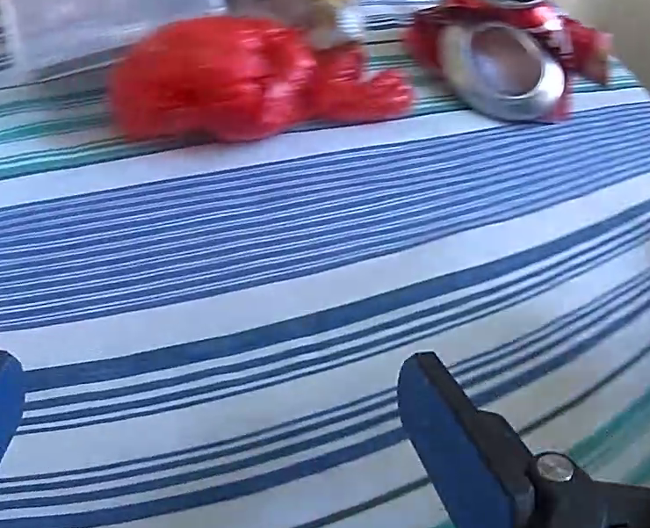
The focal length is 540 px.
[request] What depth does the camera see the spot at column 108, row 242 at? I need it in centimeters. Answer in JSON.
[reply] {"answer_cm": 16.9}
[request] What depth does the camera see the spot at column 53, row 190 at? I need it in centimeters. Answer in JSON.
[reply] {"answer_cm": 17.7}
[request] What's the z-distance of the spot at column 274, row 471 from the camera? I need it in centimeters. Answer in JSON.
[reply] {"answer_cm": 13.9}
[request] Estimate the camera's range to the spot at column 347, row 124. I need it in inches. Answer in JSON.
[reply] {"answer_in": 8.9}
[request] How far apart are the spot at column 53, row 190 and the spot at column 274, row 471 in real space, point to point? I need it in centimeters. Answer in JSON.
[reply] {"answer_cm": 12.6}
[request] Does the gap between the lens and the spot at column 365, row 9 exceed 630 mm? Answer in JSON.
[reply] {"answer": false}
